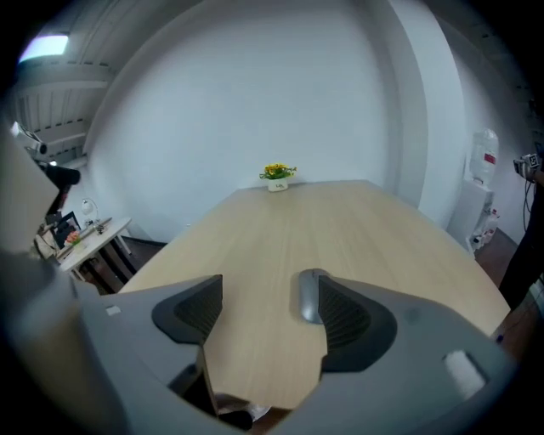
The distance of the white pot located at (278, 186) from the point at (208, 237) is about 20.3 in.
As for the point at (351, 178) and the point at (199, 214), the farther away is the point at (199, 214).
The camera sees the white pot located at (278, 186) at a depth of 31.0 in.
The depth of the point at (318, 262) is 11.0 in.
Seen from the camera, the point at (202, 143) lies at a depth of 34.3 in.
